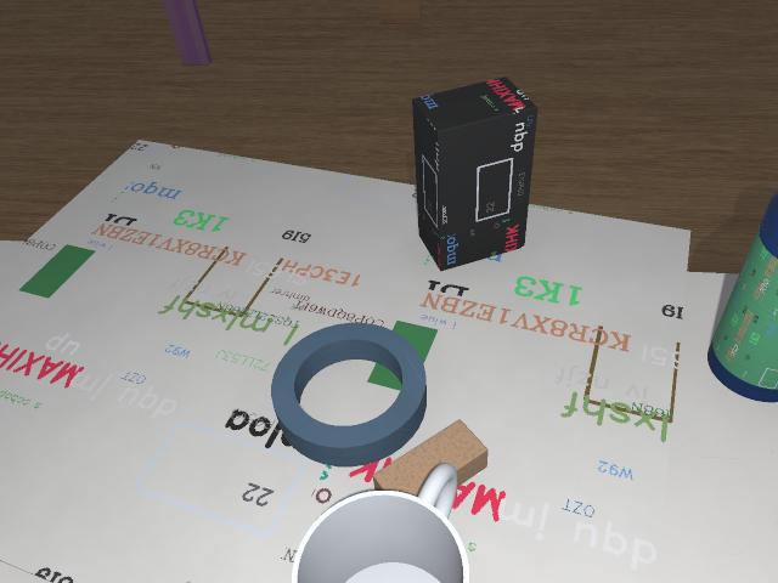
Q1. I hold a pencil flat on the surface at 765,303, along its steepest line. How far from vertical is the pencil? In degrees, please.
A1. 0 deg

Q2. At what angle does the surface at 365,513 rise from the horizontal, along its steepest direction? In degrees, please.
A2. 90 deg

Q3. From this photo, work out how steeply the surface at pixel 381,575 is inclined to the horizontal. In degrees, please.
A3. 0 deg

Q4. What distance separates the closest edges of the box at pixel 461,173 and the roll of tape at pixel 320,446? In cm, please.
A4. 9.4 cm

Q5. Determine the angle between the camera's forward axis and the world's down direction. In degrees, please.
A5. 45 deg

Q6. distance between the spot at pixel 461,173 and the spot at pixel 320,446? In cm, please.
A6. 22.8 cm

